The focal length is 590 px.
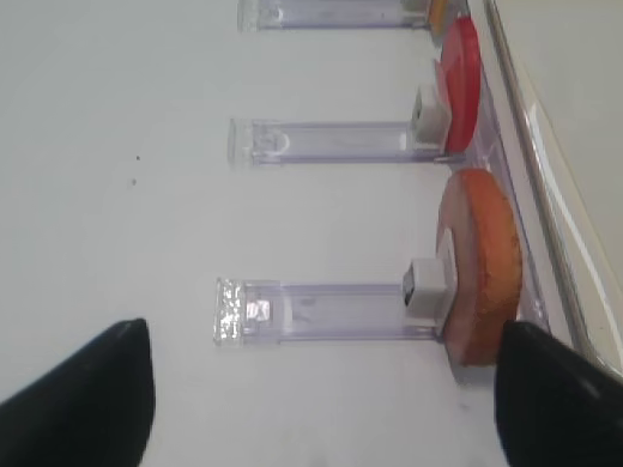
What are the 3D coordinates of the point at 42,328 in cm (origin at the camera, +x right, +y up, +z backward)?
(-15.2, -5.3, -33.9)

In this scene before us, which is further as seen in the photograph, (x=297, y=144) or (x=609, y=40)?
(x=609, y=40)

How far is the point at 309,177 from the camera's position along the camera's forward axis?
1.287ft

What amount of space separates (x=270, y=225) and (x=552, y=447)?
28.2cm

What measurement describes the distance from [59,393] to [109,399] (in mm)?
17

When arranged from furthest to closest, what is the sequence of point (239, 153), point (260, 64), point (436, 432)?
point (260, 64)
point (239, 153)
point (436, 432)

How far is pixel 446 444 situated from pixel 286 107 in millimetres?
250

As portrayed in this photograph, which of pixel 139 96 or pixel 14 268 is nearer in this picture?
pixel 14 268

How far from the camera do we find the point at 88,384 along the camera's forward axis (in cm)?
9.9

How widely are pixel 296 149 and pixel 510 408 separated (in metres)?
0.302

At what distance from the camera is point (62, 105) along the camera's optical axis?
0.429 meters

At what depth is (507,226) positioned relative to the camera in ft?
0.834

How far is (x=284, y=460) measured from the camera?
0.300m

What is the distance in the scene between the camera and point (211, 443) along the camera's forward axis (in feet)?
1.000

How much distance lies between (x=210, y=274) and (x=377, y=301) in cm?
10.2

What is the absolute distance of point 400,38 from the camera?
0.459 m

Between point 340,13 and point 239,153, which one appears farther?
point 340,13

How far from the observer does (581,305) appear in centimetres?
33.6

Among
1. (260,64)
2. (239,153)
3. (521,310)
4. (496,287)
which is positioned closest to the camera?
(496,287)

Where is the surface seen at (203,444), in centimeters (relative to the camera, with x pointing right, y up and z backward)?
(-5.5, -10.7, -30.5)

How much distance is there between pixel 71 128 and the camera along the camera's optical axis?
16.47 inches

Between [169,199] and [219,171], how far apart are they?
0.125ft

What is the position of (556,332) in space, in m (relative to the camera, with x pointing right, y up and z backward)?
(0.138, -0.056, -0.334)
